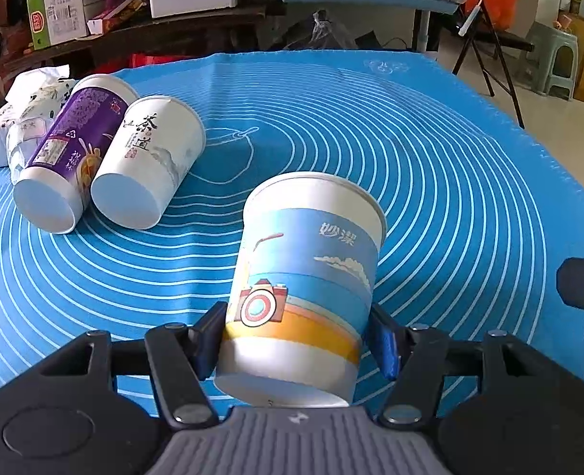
**Am I right that the spot at <492, 89> is closer to the camera than the spot at <484, 324>, or not?**
no

**depth from camera for the spot at <135, 135>
I need it in cm.**
20.7

**What distance is there between the spot at <544, 103> and the spot at <487, 90> (cm)?**
47.8

**Determine the distance from the spot at <252, 168> to the spot at <443, 133>. I need it in cm.**
19.2

